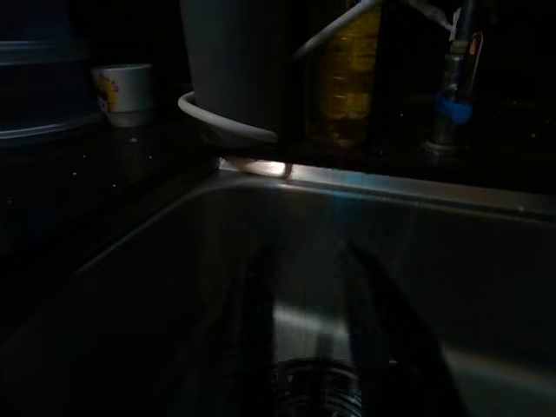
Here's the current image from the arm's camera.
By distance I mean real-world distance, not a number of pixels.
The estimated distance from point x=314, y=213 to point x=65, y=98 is 365 mm.
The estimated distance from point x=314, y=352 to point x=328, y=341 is 20 mm.
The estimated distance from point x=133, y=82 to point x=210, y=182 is 198 mm.
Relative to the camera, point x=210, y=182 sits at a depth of 399 mm.
